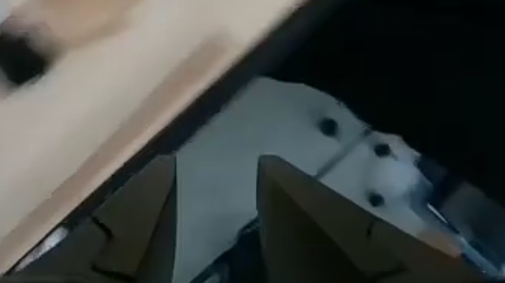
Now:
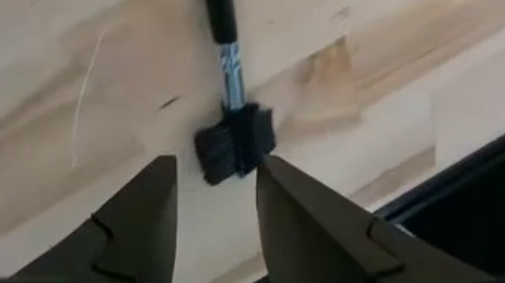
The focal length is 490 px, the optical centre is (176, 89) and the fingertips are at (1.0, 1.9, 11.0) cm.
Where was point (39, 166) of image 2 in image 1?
out of view
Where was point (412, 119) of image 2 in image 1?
[179, 14]
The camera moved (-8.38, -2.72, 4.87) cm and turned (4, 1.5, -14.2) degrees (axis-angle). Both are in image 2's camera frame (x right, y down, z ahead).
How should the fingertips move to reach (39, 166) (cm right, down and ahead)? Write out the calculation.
Match in image 1: out of view, so can't triangulate
Estimated depth ≈ 12.5 cm
Right of the camera = (x - centre x) * depth / focal length = (39 - 176) * 12.5 / 490 = -3.5 cm
Down from the camera = (y - centre y) * depth / focal length = (166 - 89) * 12.5 / 490 = 2.0 cm
From the fingertips = (right, down, depth) - fingertips = (-3.5, 2.0, 12.5) - (1.0, 1.9, 11.0) = (-4.5, 0.1, 1.5) cm
Between the fingers? maybe
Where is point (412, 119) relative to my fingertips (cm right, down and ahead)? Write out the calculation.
Match in image 1: (179, 14)
Lens distortion: small
Corrected for the turn = (179, 14) rotated by (-4, -1.5, 14.2) degrees = (180, 50)
Parallax in x = 180 - 412 = -232 px
Pixels from centre = 180 - 176 = 4 px
Depth = (focal length * move right - pixels from centre * move ahead) / parallax = (490 * (-8.38) - 4 * 4.87) / (-232) = (-4106.2 - 19.48) / (-232) = -4125.68 / (-232) = 17.8 cm
Right of the camera = (x - centre x) * depth / focal length = (412 - 176) * 17.8 / 490 = 8.6 cm
Down from the camera = (y - centre y) * depth / focal length = (119 - 89) * 17.8 / 490 = 1.1 cm
From the fingertips = (right, down, depth) - fingertips = (8.6, 1.1, 17.8) - (1.0, 1.9, 11.0) = (7.6, -0.8, 6.8) cm
Between the fingers? no
